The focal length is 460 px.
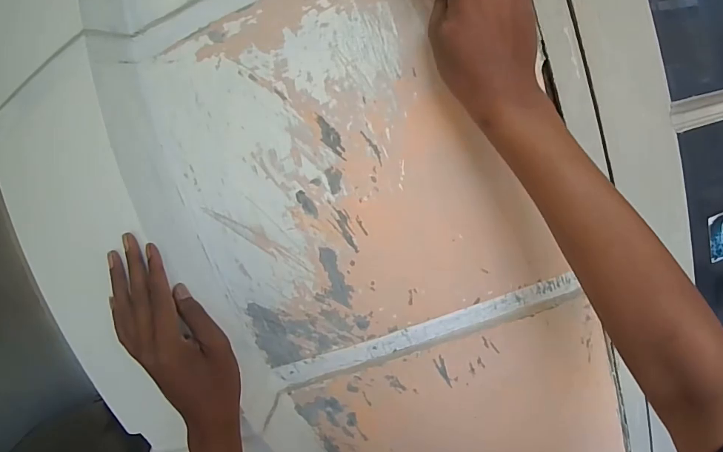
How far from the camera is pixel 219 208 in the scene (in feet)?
1.243

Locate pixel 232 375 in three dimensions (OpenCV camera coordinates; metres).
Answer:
(-0.106, 0.110, 0.330)

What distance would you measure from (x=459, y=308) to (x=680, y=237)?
223mm

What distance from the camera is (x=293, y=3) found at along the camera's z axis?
32.5 cm

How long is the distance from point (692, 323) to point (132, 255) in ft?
1.236

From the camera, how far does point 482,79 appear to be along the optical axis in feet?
0.899

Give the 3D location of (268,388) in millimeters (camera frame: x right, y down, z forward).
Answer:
(-96, 149, 410)

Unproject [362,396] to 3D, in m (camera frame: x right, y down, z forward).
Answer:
(-0.005, 0.163, 0.424)

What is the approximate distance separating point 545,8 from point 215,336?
35.8 centimetres

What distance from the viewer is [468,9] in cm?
26.2

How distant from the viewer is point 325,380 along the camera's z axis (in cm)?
42.5

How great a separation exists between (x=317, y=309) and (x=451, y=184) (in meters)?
0.160

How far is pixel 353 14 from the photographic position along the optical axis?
32.3 cm

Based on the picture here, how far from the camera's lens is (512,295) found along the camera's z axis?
0.395 m

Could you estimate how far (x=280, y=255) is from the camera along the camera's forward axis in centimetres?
38.5

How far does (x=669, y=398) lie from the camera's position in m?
0.213
